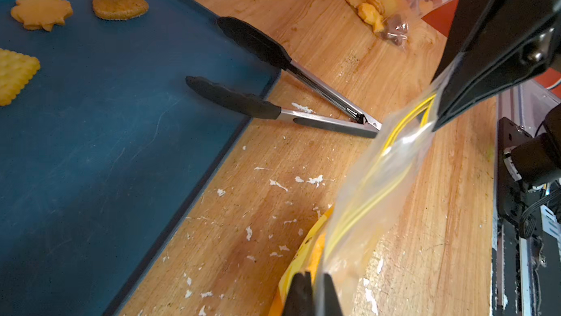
Which of the two, the blue tray at (x=64, y=180) or the heart at (x=118, y=4), is closer to the fingers of the gripper?
The blue tray sits closer.
